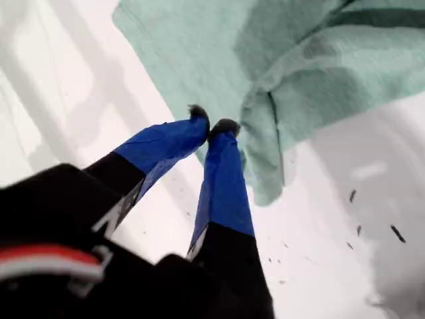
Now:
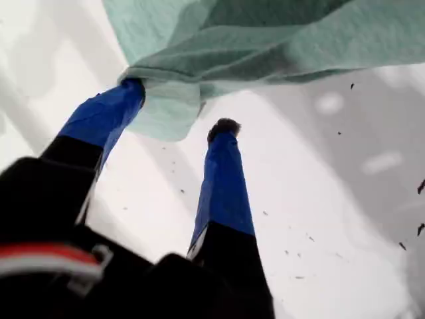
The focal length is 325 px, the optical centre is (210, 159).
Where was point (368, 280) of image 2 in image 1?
[335, 271]
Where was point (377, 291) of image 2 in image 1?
[343, 281]
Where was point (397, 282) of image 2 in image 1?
[357, 270]
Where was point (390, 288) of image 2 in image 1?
[353, 276]
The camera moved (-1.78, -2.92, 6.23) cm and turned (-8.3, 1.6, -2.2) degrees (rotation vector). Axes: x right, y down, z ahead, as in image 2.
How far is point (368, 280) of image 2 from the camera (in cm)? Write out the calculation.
In image 1: (335, 271)
Lens distortion: small
With the camera's turn undone = (335, 271) rotated by (8.3, -1.6, 2.2) degrees = (317, 224)
Disparity in y = 224 - 280 = -56 px
Pixels from centre = 224 - 159 = 65 px
Depth = (focal length · move down - pixels from centre · move ahead) / disparity = (325 · (-2.92) - 65 · 6.23) / (-56) = (-949 - 404.95) / (-56) = -1353.95 / (-56) = 24.2 cm
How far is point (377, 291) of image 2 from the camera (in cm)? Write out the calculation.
In image 1: (343, 281)
Lens distortion: small
With the camera's turn undone = (343, 281) rotated by (8.3, -1.6, 2.2) degrees = (323, 233)
Disparity in y = 233 - 291 = -58 px
Pixels from centre = 233 - 159 = 74 px
Depth = (focal length · move down - pixels from centre · move ahead) / disparity = (325 · (-2.92) - 74 · 6.23) / (-58) = (-949 - 461.02) / (-58) = -1410.02 / (-58) = 24.3 cm
